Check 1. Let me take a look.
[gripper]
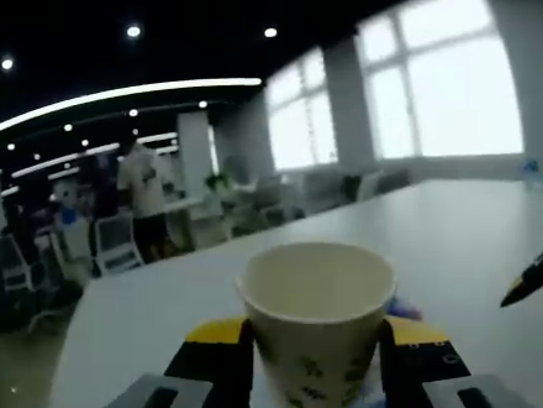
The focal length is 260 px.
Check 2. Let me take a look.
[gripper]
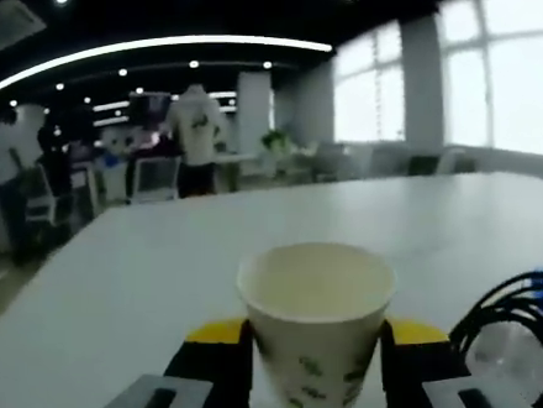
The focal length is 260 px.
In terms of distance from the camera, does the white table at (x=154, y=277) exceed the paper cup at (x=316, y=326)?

yes

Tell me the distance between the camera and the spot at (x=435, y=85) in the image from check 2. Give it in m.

Somewhere near 2.249 meters.

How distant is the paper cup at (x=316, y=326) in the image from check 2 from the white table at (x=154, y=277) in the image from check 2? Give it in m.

My estimate is 0.292 meters.

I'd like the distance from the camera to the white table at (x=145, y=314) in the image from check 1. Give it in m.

I'd say 0.554 meters.

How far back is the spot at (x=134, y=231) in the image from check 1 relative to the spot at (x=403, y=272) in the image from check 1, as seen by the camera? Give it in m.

1.835 meters farther.

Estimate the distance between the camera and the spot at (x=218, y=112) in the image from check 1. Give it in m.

Depth: 6.038 meters.

